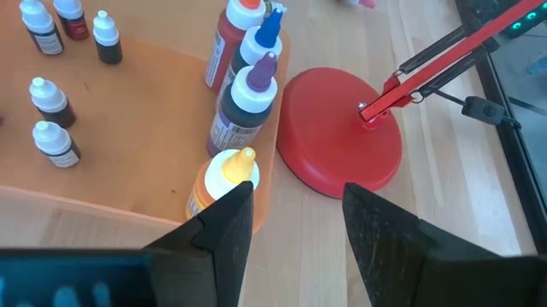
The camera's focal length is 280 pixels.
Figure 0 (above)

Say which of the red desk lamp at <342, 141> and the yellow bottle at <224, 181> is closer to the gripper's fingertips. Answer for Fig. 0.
The yellow bottle is the nearer one.
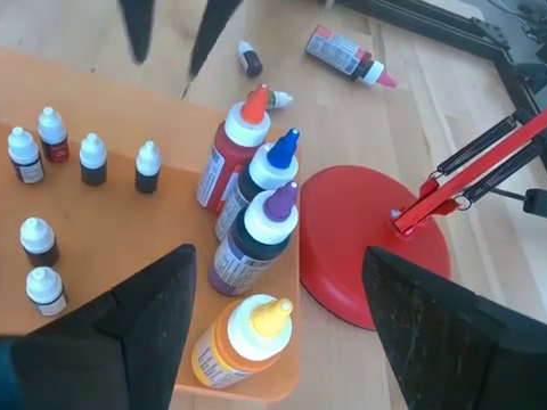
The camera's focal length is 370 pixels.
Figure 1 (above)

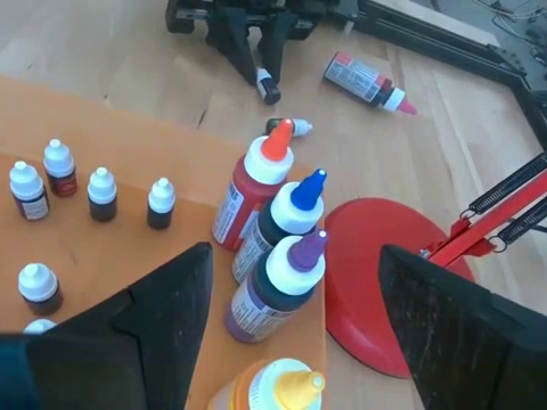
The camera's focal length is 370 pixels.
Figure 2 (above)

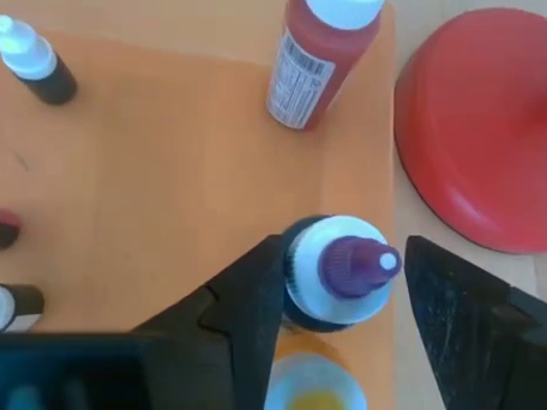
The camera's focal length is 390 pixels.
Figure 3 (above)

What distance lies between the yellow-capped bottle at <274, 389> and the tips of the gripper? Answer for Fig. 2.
The fingertips are 6 cm from the yellow-capped bottle at <274, 389>.
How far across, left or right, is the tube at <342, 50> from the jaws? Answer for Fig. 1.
It's 11 cm right.
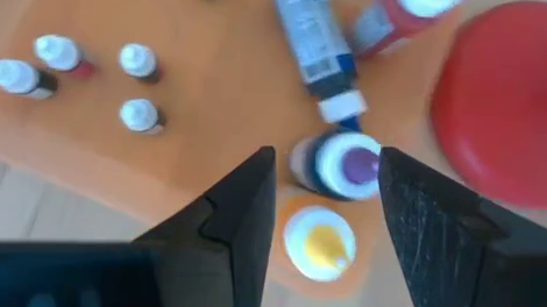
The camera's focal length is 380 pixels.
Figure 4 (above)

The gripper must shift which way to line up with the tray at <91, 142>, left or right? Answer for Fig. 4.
It's left for the tray at <91, 142>.
